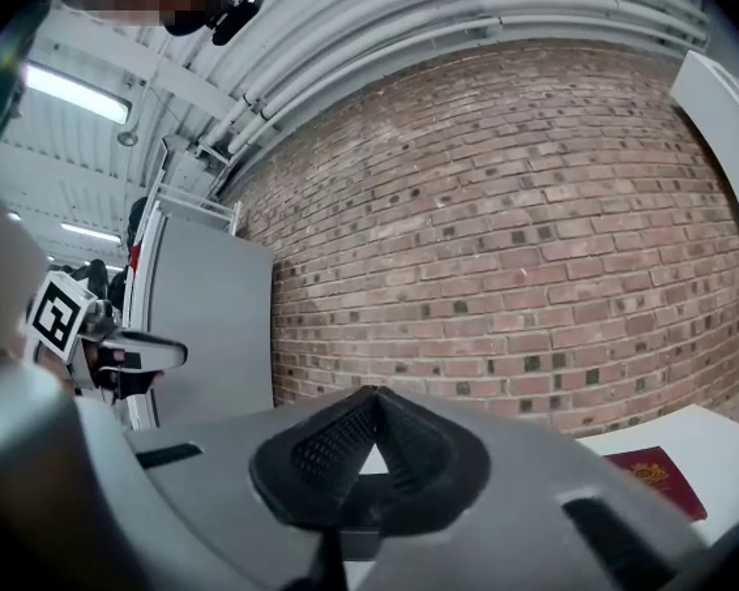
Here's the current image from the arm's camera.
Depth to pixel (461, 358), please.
51.6 cm

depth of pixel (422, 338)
58.1 cm

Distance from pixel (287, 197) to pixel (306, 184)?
15.3 cm

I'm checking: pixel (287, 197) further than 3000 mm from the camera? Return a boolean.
false

